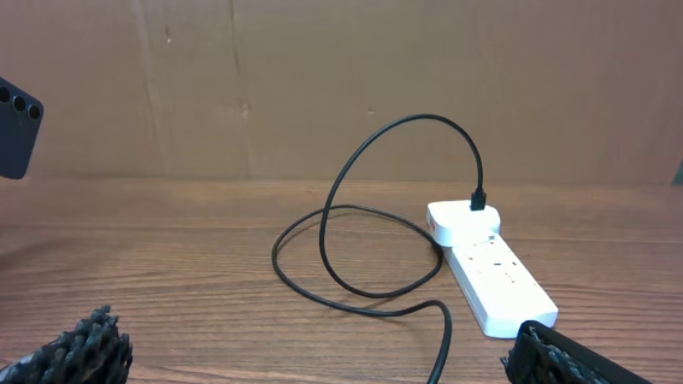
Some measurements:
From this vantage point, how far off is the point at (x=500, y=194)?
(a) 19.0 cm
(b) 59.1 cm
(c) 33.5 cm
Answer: (b)
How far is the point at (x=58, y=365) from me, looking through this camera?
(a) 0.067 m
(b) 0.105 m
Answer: (a)
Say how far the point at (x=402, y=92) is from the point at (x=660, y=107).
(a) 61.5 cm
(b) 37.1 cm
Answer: (b)
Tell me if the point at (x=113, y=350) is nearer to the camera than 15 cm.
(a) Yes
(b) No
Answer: (a)
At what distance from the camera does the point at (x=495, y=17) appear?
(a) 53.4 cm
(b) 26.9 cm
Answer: (a)
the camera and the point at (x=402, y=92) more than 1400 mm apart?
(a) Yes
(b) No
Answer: (b)
